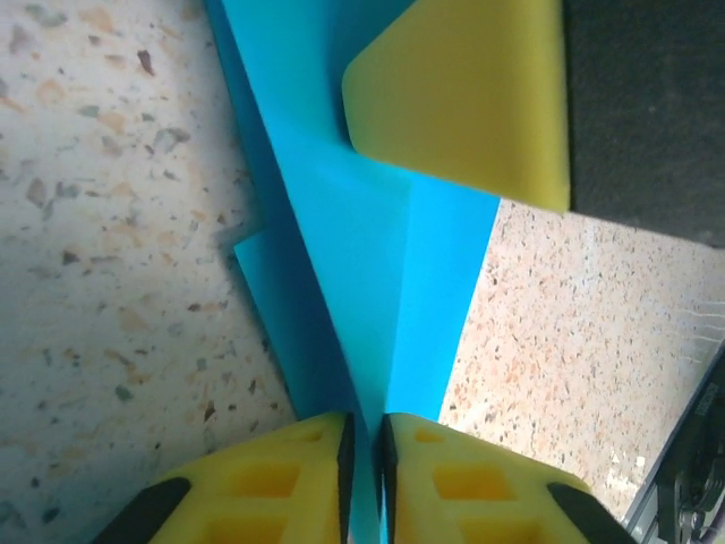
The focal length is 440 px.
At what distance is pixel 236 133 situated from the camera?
8.0 centimetres

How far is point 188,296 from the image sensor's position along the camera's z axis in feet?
0.251

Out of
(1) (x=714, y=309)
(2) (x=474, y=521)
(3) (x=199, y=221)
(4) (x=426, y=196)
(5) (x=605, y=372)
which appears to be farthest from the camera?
(1) (x=714, y=309)

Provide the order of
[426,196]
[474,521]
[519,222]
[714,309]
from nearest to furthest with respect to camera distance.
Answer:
1. [474,521]
2. [426,196]
3. [519,222]
4. [714,309]

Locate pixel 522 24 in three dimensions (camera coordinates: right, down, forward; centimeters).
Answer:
(1.8, -2.8, 4.9)

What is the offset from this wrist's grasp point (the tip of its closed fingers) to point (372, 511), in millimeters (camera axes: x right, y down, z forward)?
(1, 19, 4)

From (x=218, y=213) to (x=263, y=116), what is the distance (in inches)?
0.75

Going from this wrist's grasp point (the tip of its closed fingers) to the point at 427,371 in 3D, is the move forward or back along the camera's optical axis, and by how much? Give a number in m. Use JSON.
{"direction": "forward", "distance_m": 0.023}

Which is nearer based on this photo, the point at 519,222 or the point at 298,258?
the point at 298,258

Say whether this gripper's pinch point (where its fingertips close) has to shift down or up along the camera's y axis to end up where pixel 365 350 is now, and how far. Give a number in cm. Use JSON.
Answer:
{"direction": "up", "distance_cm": 1.8}

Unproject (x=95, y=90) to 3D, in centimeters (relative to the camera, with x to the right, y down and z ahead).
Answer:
(-4.0, -2.7, 6.5)

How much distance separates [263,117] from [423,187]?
0.043 metres

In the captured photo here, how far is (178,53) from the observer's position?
0.072 metres

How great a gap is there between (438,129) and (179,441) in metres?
0.068

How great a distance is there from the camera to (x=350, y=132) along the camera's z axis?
0.258 ft

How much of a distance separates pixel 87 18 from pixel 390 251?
0.207ft

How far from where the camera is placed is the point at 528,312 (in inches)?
6.10

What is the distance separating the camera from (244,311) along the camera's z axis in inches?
3.29

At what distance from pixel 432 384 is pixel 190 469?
6.9 centimetres

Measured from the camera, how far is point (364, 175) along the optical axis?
87mm

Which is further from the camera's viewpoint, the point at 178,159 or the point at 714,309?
the point at 714,309

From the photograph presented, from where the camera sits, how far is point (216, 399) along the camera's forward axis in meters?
0.081

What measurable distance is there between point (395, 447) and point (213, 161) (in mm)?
58

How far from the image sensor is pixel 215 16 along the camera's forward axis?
74 mm

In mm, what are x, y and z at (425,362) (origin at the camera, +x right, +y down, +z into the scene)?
(16, 24, 116)

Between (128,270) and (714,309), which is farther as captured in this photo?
(714,309)

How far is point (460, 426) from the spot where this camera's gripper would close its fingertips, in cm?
5.0
